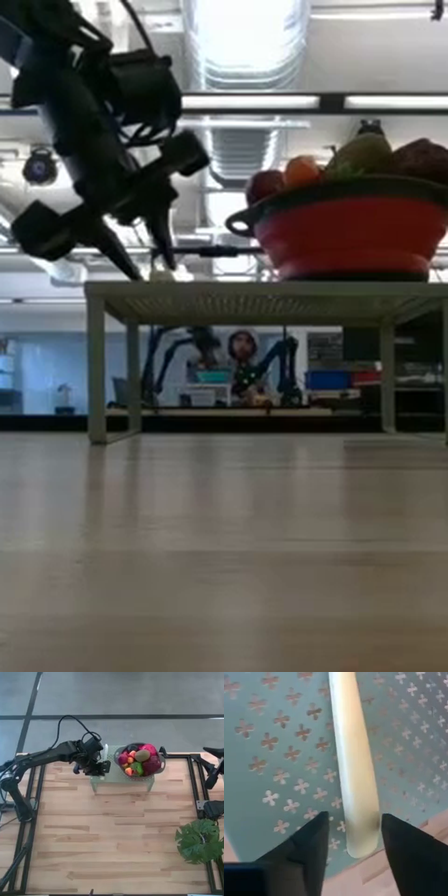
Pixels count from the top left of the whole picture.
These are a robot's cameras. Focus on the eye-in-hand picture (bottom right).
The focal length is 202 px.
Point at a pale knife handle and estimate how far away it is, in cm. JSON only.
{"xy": [351, 765], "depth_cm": 9.5}
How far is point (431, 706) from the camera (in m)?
0.122
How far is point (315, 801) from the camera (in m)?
0.098
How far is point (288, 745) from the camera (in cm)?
8.7
